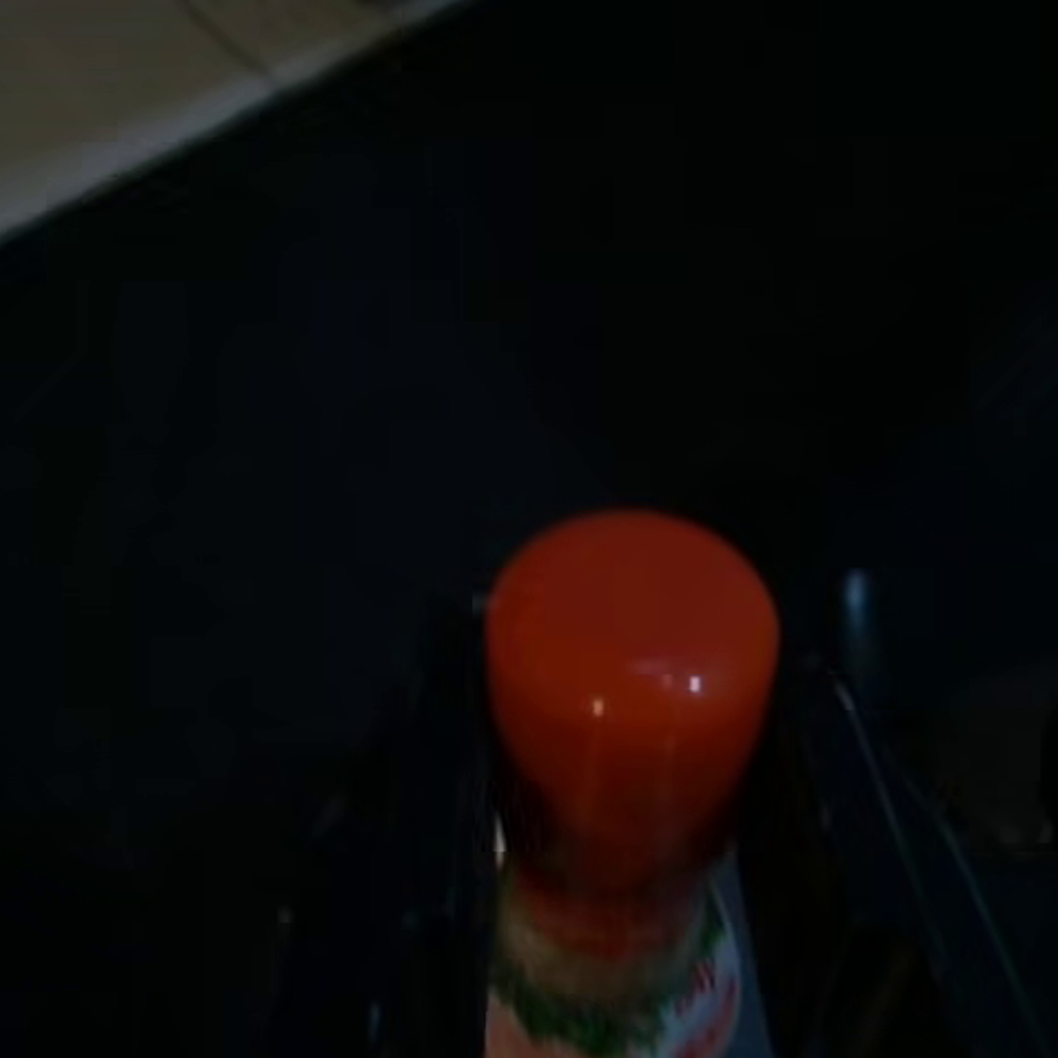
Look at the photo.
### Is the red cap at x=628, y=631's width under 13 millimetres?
No.

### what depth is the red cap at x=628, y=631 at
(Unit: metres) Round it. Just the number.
0.07

